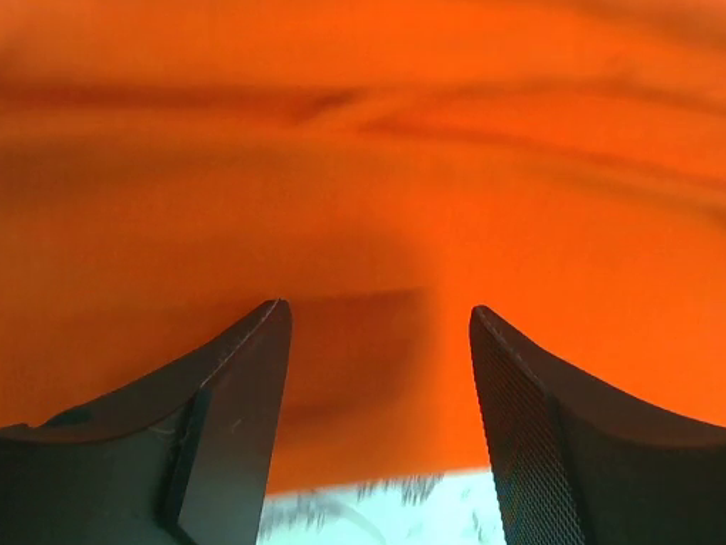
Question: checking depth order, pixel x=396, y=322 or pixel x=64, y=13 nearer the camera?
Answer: pixel x=64, y=13

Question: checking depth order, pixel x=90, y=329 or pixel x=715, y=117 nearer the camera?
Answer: pixel x=90, y=329

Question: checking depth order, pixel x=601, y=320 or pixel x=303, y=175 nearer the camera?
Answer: pixel x=303, y=175

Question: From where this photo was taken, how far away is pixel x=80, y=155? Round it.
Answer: 13 cm

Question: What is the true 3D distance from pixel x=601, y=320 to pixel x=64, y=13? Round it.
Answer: 18 cm

